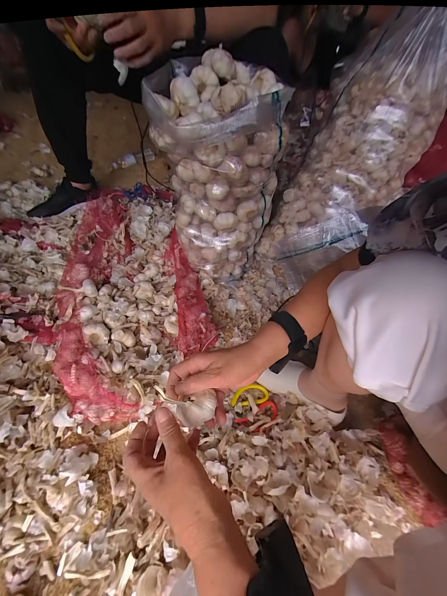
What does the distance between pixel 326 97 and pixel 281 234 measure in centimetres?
207.2

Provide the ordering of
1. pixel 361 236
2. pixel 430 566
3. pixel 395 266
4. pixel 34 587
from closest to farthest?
pixel 430 566, pixel 395 266, pixel 34 587, pixel 361 236

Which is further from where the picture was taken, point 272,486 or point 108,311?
point 108,311

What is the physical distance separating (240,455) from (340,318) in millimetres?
399

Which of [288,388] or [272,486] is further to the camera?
[288,388]

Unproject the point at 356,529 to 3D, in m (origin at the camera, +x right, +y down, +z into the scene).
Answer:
(0.248, 0.432, 0.440)

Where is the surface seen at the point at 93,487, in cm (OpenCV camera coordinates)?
(-25.5, 37.1, 46.2)

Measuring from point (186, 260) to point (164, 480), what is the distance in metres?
0.610

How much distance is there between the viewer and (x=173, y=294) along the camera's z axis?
0.694 meters

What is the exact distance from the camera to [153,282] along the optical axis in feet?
2.436

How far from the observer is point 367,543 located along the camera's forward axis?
1.399 feet

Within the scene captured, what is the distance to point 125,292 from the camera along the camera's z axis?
0.679 m

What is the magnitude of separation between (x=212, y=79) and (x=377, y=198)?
1.760ft

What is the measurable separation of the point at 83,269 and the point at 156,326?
0.909ft

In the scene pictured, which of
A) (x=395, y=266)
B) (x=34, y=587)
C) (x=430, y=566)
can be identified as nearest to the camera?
(x=430, y=566)

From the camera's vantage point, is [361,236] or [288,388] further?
[361,236]

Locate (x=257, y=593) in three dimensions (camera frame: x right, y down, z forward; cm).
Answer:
(2.6, 22.3, 17.8)

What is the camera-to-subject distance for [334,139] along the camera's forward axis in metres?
0.695

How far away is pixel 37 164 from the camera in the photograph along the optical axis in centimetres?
117.2

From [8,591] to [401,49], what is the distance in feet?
4.494

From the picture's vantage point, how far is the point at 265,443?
518 millimetres

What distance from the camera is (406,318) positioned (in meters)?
0.210

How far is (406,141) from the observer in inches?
24.98
